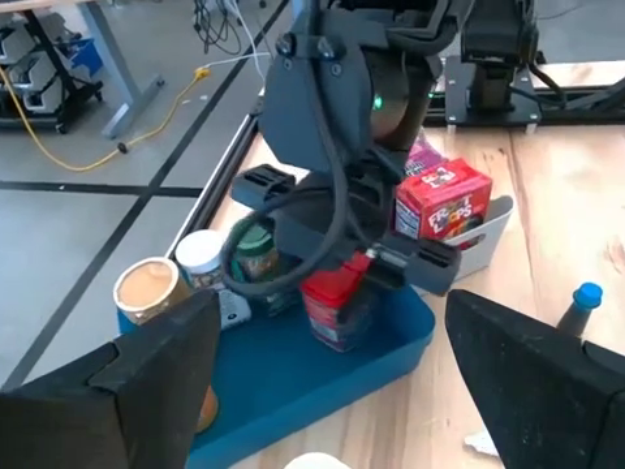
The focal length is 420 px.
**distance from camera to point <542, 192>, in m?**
Roughly 0.519 m

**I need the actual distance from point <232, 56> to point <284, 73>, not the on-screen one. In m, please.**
Roughly 3.190 m

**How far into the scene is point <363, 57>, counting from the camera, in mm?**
Roughly 197 mm

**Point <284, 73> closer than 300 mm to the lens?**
Yes

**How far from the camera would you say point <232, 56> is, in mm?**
Roughly 3101 mm

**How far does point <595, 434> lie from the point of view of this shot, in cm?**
Roughly 6.1 cm

